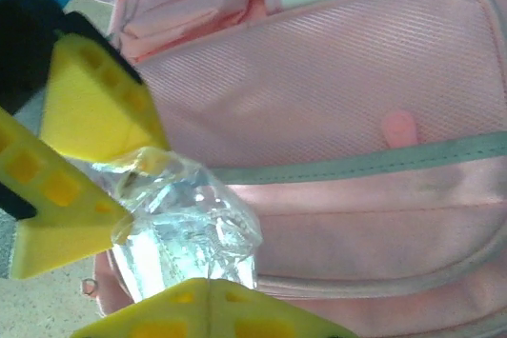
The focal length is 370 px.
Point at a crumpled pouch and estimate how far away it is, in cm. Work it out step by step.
Pixel: (184, 231)
Endpoints: (128, 238), (245, 204)
Apparent span = √((245 − 128)² + (238 − 204)²) = 122 px
True span ≈ 4.1 cm
Depth = focal length × true span ÷ apparent span = 370 × 4.1 ÷ 122 = 12.4 cm
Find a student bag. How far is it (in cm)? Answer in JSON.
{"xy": [355, 117], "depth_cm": 18.1}
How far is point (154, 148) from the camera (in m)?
0.143
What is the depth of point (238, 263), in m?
0.122
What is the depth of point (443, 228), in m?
0.147
